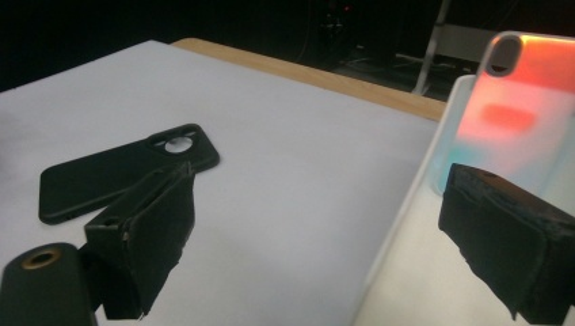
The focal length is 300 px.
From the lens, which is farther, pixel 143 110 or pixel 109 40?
pixel 109 40

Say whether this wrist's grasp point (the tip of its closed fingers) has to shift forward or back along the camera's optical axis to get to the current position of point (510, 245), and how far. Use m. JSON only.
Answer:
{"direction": "back", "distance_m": 0.044}

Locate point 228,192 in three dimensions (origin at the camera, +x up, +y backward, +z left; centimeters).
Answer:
(-2.9, -28.3, 5.6)

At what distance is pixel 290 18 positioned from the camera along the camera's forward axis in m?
1.519

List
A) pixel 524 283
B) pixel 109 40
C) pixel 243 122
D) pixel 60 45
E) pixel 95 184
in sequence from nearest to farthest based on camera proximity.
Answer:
pixel 524 283
pixel 95 184
pixel 243 122
pixel 60 45
pixel 109 40

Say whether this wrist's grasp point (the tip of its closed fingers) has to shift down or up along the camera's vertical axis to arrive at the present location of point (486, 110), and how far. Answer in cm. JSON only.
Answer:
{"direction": "up", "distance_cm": 5.0}

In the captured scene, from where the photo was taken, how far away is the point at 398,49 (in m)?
1.589

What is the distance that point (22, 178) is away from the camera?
0.297m

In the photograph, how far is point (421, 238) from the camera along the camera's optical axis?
9.45 inches

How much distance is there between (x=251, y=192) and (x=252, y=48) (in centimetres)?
143.8

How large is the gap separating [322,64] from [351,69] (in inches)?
9.92

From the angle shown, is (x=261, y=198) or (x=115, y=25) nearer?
(x=261, y=198)

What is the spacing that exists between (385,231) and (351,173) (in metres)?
0.074

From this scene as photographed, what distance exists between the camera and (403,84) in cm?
179.7

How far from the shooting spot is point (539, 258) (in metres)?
0.061

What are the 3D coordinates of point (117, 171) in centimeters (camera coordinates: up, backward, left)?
(-0.9, -28.9, 16.7)

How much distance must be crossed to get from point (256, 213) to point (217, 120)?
0.163 m

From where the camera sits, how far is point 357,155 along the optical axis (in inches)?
12.70

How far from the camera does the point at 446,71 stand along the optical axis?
191.3 cm

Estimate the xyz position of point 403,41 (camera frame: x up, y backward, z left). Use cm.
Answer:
(64.1, -155.8, -61.9)

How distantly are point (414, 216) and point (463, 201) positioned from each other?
0.608ft

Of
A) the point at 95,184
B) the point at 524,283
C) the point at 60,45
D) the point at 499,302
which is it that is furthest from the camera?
the point at 60,45

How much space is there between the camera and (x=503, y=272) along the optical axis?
0.070 m

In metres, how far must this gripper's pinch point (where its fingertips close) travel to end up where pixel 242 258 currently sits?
0.143

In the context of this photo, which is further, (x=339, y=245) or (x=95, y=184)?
(x=95, y=184)

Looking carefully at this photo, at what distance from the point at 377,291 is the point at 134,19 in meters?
1.418

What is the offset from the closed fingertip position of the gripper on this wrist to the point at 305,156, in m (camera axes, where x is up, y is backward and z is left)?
(0.012, -0.210, -0.012)
